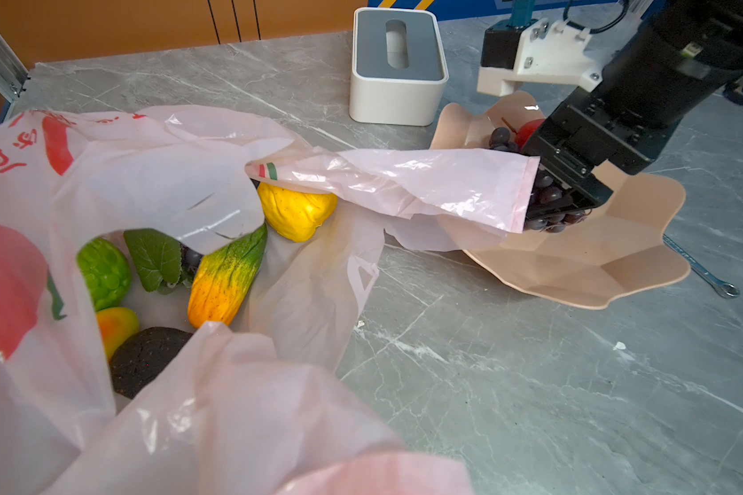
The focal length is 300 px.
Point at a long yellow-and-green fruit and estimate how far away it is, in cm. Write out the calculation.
Pixel: (227, 272)
Edge pixels: (201, 261), (250, 285)
Apparent span = √((250 − 201)² + (285 − 261)²) = 55 px
True span ≈ 4.6 cm
Depth = focal length × true span ÷ apparent span = 300 × 4.6 ÷ 55 = 25.1 cm
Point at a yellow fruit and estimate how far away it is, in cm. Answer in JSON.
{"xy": [298, 213], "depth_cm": 27.7}
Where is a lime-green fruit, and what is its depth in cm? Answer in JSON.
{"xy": [103, 263], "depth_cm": 26.4}
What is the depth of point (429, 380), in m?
0.268
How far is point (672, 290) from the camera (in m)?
0.317
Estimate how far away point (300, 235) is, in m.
0.297
